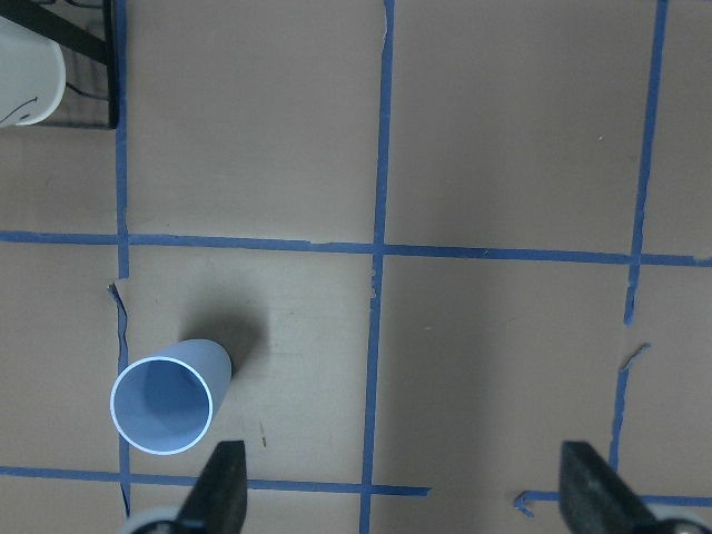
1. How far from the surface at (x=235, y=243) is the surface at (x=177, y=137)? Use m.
Approximately 0.109 metres.
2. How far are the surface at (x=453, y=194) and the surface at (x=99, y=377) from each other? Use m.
Approximately 0.380 metres.
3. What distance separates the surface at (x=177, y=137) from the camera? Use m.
Approximately 0.470 metres.
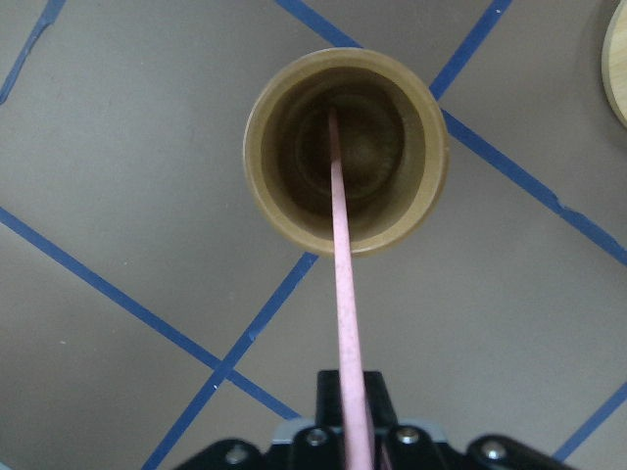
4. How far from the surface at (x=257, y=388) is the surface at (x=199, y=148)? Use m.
Approximately 0.180 metres.
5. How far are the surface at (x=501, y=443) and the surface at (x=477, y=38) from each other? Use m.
Approximately 0.250 metres.
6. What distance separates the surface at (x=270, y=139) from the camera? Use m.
Approximately 0.202 metres.
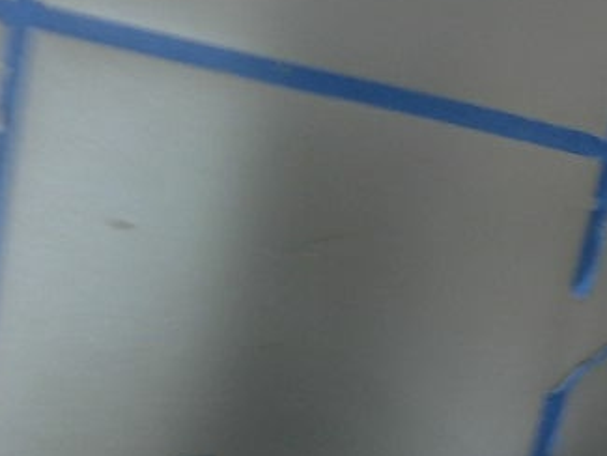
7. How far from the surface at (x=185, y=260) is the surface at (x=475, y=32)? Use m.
Approximately 0.149 metres.
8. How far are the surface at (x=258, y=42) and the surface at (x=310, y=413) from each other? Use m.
Approximately 0.157 metres.
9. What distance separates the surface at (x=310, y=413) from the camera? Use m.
Approximately 0.375 metres.
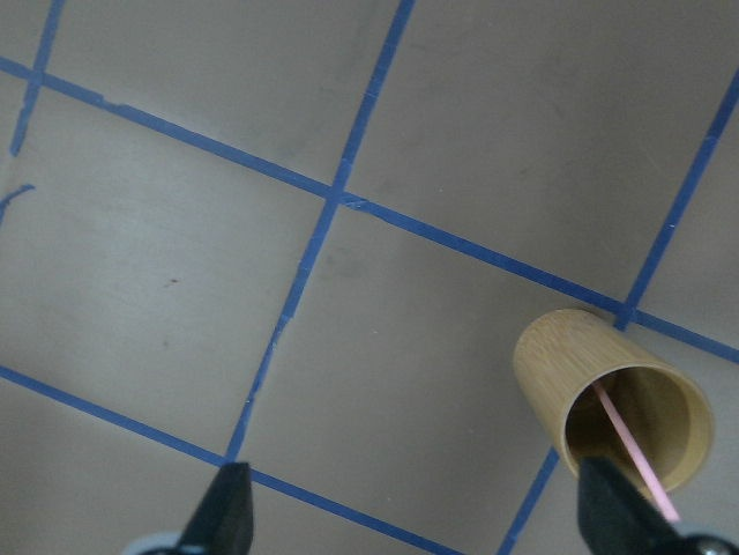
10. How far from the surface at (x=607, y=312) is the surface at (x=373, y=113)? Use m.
Approximately 0.226 metres.
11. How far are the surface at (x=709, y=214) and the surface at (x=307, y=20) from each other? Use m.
Approximately 0.319 metres.
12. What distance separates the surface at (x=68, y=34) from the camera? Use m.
Approximately 0.396 metres.
